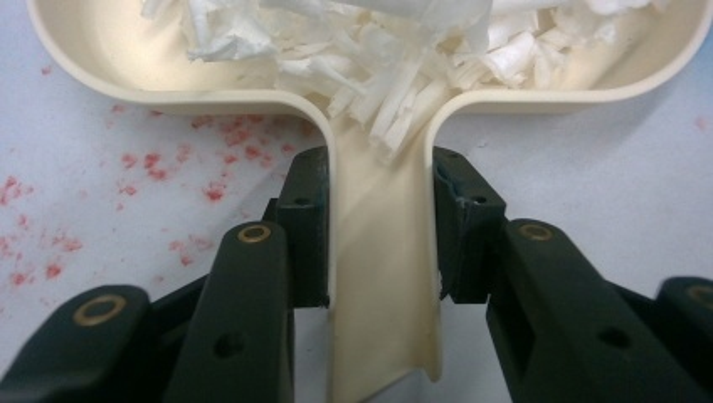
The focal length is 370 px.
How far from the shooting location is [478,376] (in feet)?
0.354

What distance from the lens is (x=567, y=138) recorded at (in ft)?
0.364

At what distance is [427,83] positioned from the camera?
9.7 centimetres

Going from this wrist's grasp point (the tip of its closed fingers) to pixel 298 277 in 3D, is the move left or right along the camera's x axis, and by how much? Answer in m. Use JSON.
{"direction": "left", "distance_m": 0.017}

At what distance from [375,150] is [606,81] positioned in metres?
0.066

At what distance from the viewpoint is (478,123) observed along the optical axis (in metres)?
0.110

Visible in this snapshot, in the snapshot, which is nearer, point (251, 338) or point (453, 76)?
point (251, 338)

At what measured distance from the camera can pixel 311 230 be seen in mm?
74

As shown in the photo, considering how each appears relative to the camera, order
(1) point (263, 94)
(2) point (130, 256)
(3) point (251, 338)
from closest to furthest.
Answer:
1. (3) point (251, 338)
2. (1) point (263, 94)
3. (2) point (130, 256)

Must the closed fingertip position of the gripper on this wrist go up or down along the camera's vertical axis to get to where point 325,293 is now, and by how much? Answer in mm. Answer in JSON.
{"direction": "down", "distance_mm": 25}

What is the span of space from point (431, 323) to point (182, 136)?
90mm

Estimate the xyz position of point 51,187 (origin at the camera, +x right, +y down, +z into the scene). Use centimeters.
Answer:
(-9.2, -0.4, 10.9)

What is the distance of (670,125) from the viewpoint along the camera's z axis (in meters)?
0.112

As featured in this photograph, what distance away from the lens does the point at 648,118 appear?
112mm

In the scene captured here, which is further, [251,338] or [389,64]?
[389,64]

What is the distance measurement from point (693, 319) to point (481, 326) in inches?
2.30

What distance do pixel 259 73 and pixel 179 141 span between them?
0.109 ft

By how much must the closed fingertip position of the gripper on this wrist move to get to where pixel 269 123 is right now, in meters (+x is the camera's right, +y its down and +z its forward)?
(-0.030, -0.019, 0.000)

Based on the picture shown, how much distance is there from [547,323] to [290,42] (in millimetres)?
86

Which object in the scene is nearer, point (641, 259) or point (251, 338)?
point (251, 338)

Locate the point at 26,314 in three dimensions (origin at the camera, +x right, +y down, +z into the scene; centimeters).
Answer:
(-9.8, 3.4, 10.8)

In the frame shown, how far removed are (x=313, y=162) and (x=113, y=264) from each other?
70 mm

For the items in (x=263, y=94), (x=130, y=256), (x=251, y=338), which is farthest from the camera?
(x=130, y=256)

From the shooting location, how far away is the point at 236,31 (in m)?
0.093

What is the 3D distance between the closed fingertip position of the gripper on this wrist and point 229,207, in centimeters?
4.3

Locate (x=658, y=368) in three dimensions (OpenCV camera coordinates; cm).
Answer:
(3.8, 2.1, 4.6)

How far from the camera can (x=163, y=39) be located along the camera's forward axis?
0.339 feet
